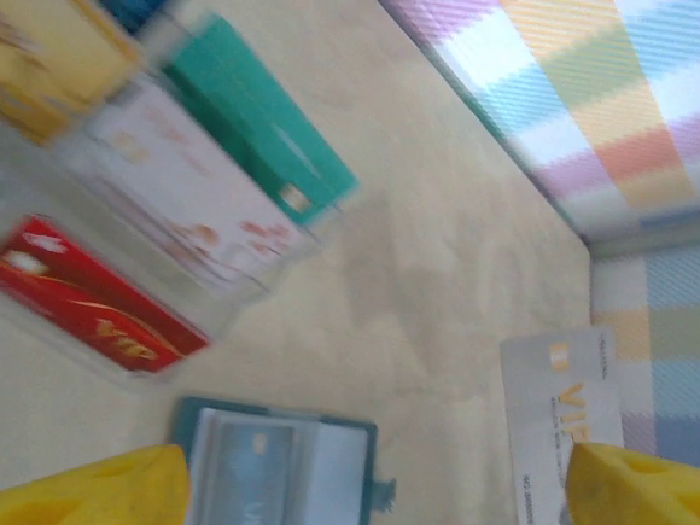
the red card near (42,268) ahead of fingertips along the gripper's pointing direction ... 10.7 cm
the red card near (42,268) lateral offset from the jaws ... Left 13.4 cm
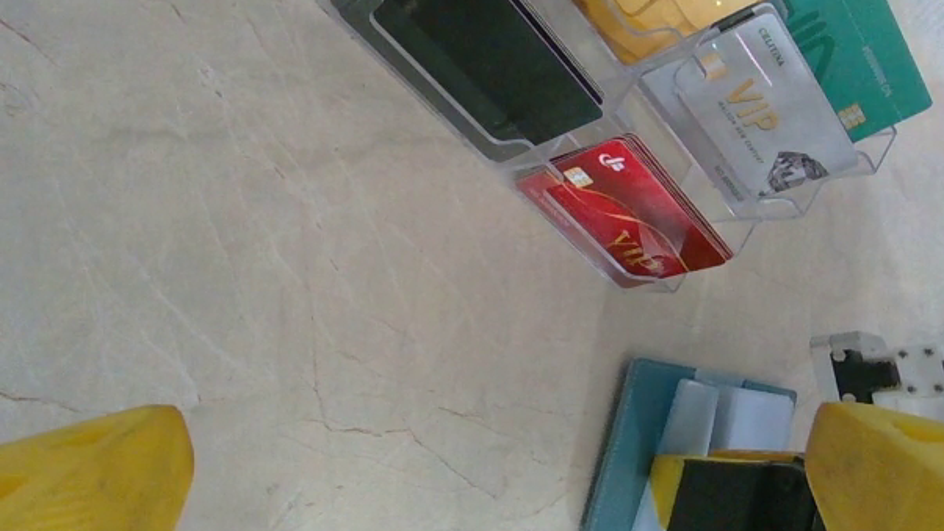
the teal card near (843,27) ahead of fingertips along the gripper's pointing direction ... 16.5 cm
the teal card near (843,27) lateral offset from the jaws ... Right 13.1 cm
